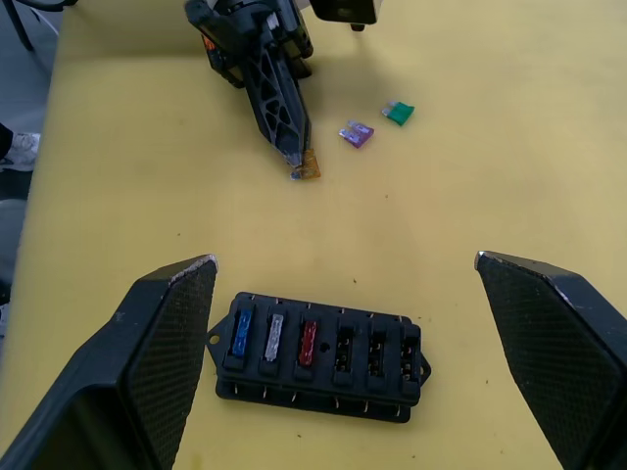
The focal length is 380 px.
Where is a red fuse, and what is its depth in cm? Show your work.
Location: (306, 356)
Opposite edges: (304, 365), (310, 321)
Span in the image = √((310 − 304)² + (365 − 321)²) = 44 px
Physical span ≈ 2.0 cm
Depth = focal length × physical span / span in the image = 380 × 2.0 / 44 = 17.3 cm
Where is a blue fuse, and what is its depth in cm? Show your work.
Location: (238, 348)
Opposite edges: (237, 355), (247, 309)
Span in the image = √((247 − 237)² + (355 − 309)²) = 47 px
Physical span ≈ 2.1 cm
Depth = focal length × physical span / span in the image = 380 × 2.1 / 47 = 17.0 cm
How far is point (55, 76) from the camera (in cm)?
25.5
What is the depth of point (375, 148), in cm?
25.7
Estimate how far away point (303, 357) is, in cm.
17.0
